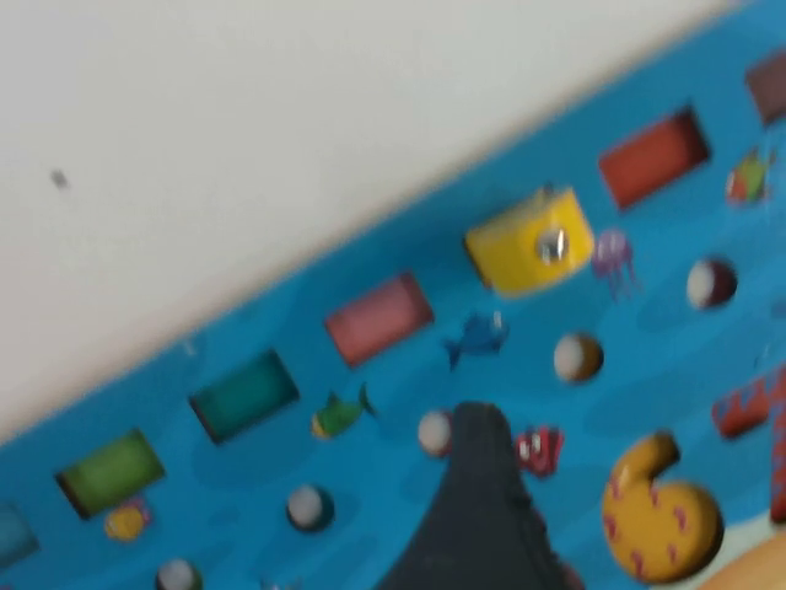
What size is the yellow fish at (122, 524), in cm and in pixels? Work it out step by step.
True size ≈ 1.2 cm
Opposite edges: (107, 533), (147, 511)
Apparent size = √((147 − 107)² + (533 − 511)²) = 46 px
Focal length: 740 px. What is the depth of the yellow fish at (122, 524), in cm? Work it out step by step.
Distance from the camera = focal length × true size ÷ apparent size = 740 × 1.2 ÷ 46 = 19.3 cm
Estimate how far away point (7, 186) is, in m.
0.193
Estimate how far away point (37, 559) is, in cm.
20.0
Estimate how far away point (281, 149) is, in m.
0.192
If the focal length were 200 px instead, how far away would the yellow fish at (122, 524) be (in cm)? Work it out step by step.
Distance from the camera = focal length × true size ÷ apparent size = 200 × 1.2 ÷ 46 = 5.2 cm
